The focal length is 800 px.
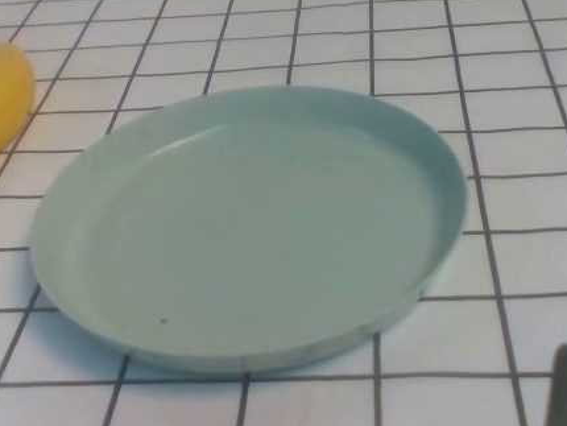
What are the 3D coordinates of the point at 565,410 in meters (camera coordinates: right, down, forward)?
(0.038, 0.027, 0.106)

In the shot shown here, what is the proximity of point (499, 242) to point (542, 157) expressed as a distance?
0.07 metres

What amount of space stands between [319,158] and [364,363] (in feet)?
0.43

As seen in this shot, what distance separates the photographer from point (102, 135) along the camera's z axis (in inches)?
17.66

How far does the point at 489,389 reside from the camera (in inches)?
11.17

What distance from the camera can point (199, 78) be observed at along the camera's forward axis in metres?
0.49

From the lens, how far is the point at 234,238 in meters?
0.36

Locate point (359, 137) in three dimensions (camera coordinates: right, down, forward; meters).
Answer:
(0.038, -0.038, 0.406)

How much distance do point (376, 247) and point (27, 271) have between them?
0.16 m

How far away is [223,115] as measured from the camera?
0.43m

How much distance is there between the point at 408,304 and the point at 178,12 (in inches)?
12.94

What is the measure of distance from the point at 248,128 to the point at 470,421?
0.680ft

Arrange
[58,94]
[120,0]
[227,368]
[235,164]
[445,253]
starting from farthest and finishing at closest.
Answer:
[120,0]
[58,94]
[235,164]
[445,253]
[227,368]

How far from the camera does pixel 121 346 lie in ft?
0.98

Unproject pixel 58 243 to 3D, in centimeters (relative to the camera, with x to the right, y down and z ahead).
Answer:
(-9.9, 1.4, 35.8)

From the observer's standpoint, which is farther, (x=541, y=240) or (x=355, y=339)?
(x=541, y=240)

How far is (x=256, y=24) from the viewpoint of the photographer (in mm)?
533

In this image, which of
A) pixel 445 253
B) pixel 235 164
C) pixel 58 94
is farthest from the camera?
pixel 58 94

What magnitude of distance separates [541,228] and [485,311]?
0.06 metres

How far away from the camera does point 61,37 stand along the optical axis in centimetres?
54.8

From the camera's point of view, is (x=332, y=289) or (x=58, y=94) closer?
(x=332, y=289)

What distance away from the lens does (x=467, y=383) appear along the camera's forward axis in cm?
28.7
